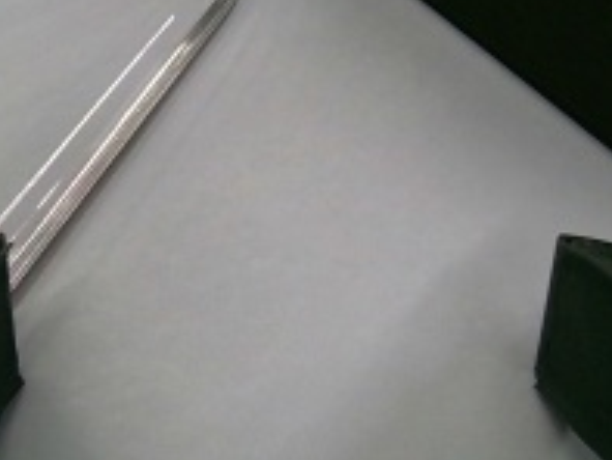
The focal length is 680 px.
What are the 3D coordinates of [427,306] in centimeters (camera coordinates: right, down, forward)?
(1.9, 1.2, 11.4)

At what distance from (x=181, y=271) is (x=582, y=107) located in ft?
0.259

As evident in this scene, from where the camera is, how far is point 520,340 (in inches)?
4.44

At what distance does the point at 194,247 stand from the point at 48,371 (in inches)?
1.24

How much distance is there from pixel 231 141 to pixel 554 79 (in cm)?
6.1

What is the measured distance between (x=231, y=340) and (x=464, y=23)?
0.081 metres

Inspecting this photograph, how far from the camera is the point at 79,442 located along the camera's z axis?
9.7cm

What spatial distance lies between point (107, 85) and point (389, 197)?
2.30 inches

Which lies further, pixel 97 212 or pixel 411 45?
pixel 411 45

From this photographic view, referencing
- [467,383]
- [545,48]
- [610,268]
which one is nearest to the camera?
[610,268]

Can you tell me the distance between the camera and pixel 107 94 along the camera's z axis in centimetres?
12.8

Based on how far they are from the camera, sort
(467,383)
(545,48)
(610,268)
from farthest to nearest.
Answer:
(545,48)
(467,383)
(610,268)

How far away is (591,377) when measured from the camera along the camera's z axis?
0.086 metres

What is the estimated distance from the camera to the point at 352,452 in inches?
3.98

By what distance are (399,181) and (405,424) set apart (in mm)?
43

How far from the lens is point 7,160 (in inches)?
4.66

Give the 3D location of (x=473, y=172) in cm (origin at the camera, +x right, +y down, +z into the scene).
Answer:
(3.0, -1.0, 12.8)

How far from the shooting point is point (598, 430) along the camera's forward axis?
0.086 meters

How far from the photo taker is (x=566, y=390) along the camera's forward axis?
0.091m

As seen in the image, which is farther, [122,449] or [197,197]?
[197,197]

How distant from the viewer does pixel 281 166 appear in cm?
12.4

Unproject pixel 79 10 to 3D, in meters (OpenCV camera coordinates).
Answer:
(-0.048, -0.046, 0.137)
